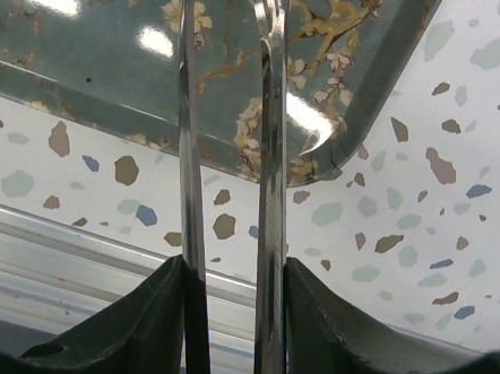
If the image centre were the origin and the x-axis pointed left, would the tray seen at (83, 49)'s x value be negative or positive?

positive

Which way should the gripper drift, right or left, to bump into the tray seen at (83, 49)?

left

